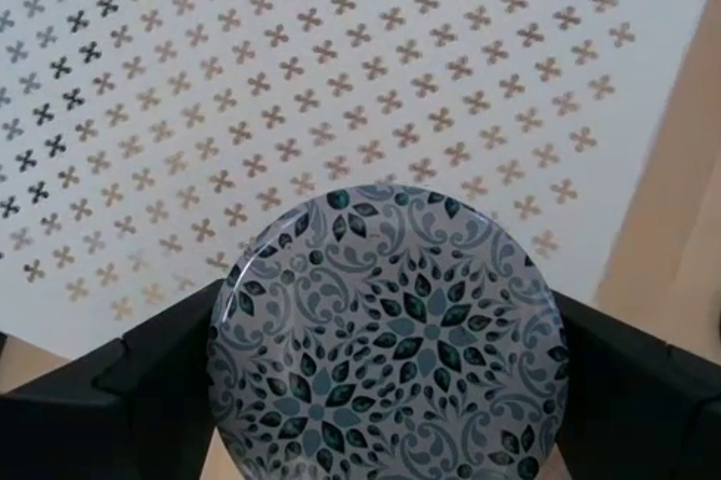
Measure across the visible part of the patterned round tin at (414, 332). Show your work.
Actual span ≈ 5.8 cm
Edge pixels: (212, 331), (562, 334)
Apparent span = √((562 - 212)² + (334 - 331)²) = 350 px
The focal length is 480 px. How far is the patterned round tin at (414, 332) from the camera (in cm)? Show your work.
Distance from the camera = focal length × actual span / apparent span = 480 × 5.8 / 350 = 8.0 cm
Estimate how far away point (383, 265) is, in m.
0.08
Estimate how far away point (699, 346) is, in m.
0.27
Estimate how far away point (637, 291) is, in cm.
27.7
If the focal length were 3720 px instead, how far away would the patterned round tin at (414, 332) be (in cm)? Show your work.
Distance from the camera = focal length × actual span / apparent span = 3720 × 5.8 / 350 = 61.6 cm
